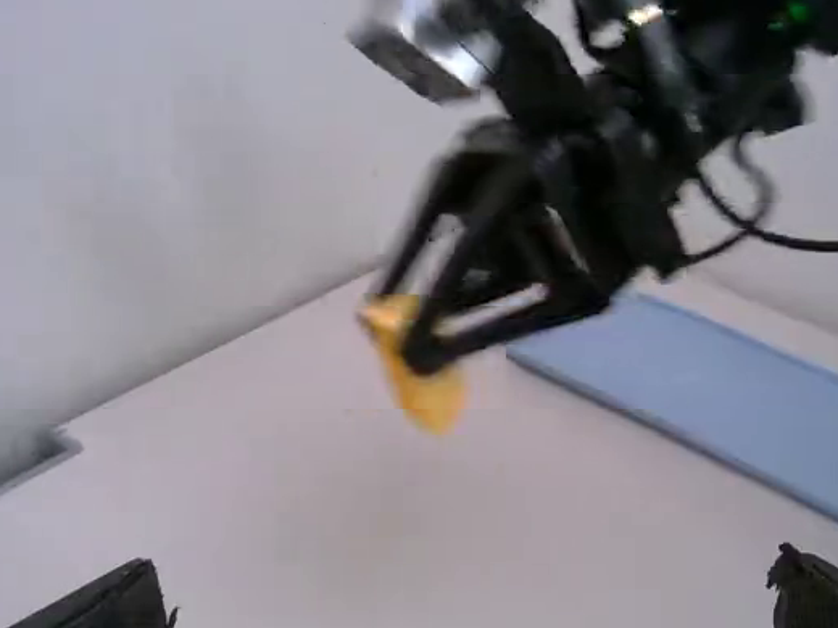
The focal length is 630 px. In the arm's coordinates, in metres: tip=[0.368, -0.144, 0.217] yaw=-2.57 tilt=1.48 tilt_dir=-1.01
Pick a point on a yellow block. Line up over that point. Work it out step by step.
Yellow block: at (432, 396)
Spot straight below the gripper: below the image
Offset right in the image ≈ -0.005 m
Offset up in the image ≈ 0.141 m
Image right, in the arm's axes = (cos(yaw), sin(yaw)) = (cos(-2.57), sin(-2.57)) = (-0.841, -0.541)
Image up, in the arm's axes = (-sin(yaw), cos(yaw)) = (0.541, -0.841)
Move = offset right * image right + offset up * image up = -0.005 * (-0.841, -0.541) + 0.141 * (0.541, -0.841) = (0.080, -0.116) m
Goal = tip + move = (0.368, -0.144) + (0.080, -0.116) = (0.448, -0.260) m
Distance to move = sqrt(0.080^2 + (-0.116)^2) = 0.141 m
Lined up already (within 0.02 m)? 0.141 >= 0.02, so no
